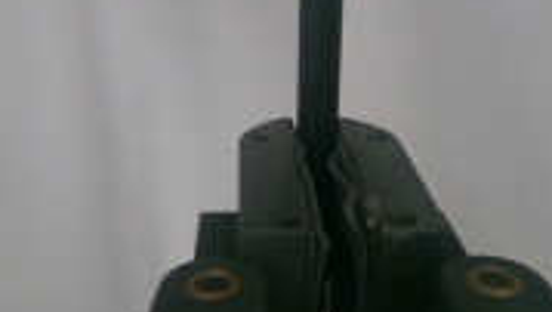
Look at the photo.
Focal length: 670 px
Input: Give me the difference in range between the point at (x=124, y=288) and the point at (x=380, y=159), the first being farther. Use a full sentence.
Output: The additional distance from the camera to the point at (x=124, y=288), beyond the point at (x=380, y=159), is 105 mm.
Input: Along the viewing direction, how far away is the point at (x=10, y=78)? Use a full sentence.
Output: The range from the camera to the point at (x=10, y=78) is 218 mm.
Input: Please compute the straight-line distance between the point at (x=124, y=288) and the point at (x=164, y=10). Reply in plain English.
Output: Straight-line distance, the point at (x=124, y=288) to the point at (x=164, y=10): 91 mm.
Input: distance camera the point at (x=513, y=81)
Use a full sentence.
Output: The camera is separated from the point at (x=513, y=81) by 212 mm.
Input: How far are the point at (x=10, y=78) and the point at (x=513, y=81) from each other? Use a full sentence.
Output: The point at (x=513, y=81) lies at a distance from the point at (x=10, y=78) of about 162 mm.
Input: The point at (x=164, y=10) vs the point at (x=276, y=162): is the first one farther from the camera?
Output: Yep
Input: Checking: how far is the point at (x=161, y=168) from my camera right now? Use a full sentence.
Output: The picture puts the point at (x=161, y=168) at a depth of 208 mm.
